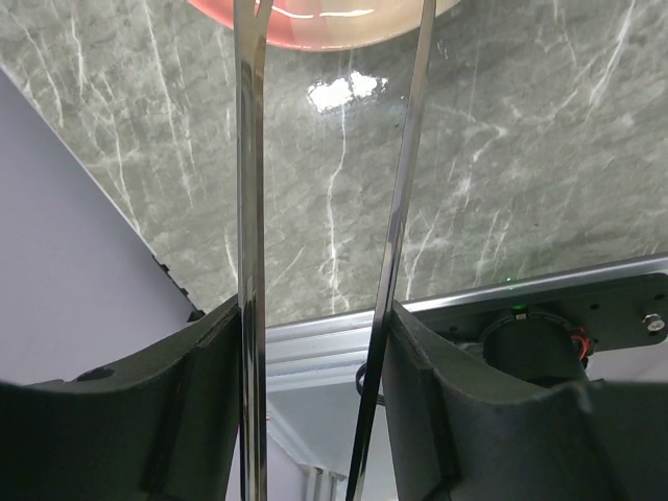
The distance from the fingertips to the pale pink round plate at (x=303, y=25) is 13 cm.
